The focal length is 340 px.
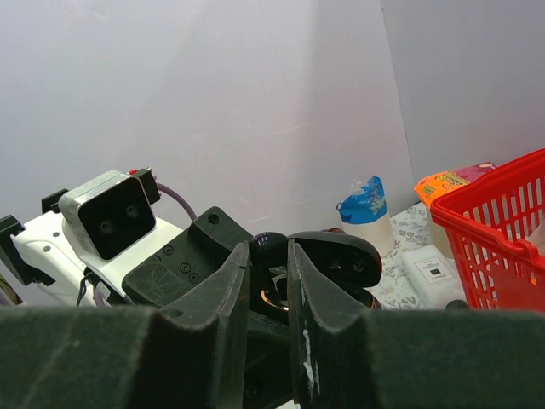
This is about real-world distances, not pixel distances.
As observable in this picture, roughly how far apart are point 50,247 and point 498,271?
511 mm

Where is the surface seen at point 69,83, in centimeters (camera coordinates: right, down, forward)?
(-40.0, -24.4, 65.0)

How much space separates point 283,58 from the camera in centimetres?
76.9

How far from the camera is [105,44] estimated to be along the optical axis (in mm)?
652

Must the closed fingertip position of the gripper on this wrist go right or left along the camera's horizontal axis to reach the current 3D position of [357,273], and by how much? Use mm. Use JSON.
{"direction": "right", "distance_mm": 38}

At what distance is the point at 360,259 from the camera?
14.2cm

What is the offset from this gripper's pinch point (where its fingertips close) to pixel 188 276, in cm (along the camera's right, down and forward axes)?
(-4.8, 2.1, 4.7)

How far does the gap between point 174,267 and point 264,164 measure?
2.108 feet

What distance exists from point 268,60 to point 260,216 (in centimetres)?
37.0

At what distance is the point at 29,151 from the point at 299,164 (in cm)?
58.5

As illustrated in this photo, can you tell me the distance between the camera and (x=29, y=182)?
2.199 ft

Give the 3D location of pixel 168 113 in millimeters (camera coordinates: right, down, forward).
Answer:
(-226, -204, 721)

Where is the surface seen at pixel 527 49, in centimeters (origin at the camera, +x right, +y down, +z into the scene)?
(44.4, -27.6, 57.7)

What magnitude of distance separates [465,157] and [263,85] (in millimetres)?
509

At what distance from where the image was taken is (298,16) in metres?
0.756

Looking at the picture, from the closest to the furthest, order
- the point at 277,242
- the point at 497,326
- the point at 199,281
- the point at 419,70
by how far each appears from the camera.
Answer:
the point at 497,326, the point at 277,242, the point at 199,281, the point at 419,70

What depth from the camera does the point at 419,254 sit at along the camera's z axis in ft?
2.239

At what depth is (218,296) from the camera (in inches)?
3.38

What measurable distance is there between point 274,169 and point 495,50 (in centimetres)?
50.7

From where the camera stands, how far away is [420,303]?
0.624 meters

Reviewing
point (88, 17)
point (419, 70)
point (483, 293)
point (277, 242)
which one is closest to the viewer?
point (277, 242)

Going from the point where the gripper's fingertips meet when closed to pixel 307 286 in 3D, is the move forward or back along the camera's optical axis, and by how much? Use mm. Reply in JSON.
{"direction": "back", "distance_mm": 55}

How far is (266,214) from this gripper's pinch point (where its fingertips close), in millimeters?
710

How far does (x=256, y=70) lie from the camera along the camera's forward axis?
0.757 meters

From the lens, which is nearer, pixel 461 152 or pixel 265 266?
pixel 265 266

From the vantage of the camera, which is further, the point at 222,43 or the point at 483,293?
the point at 222,43

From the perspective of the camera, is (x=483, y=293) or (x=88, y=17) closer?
(x=483, y=293)
